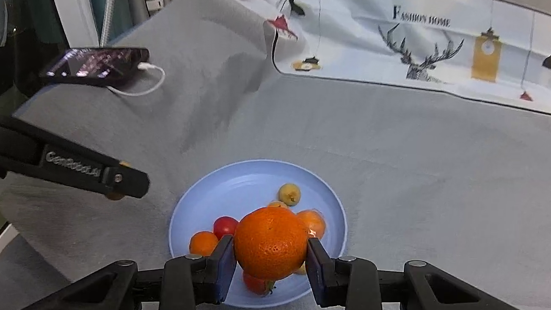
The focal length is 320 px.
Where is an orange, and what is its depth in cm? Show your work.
Pixel: (270, 239)
Opposite edges: (270, 206), (270, 280)
Apparent span = 280 - 206 = 74 px
Real span ≈ 3.2 cm
Depth = focal length * real span / apparent span = 320 * 3.2 / 74 = 13.8 cm
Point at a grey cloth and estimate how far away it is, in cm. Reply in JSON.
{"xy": [498, 195], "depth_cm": 36.9}
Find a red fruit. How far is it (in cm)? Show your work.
Pixel: (263, 289)
Opposite edges: (243, 280), (272, 289)
Apparent span = sqrt((272 - 243)^2 + (289 - 280)^2) = 30 px
Real span ≈ 3.0 cm
Depth = focal length * real span / apparent span = 320 * 3.0 / 30 = 32.0 cm
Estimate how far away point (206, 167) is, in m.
0.428
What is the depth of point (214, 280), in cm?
9.4
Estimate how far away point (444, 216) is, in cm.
36.1
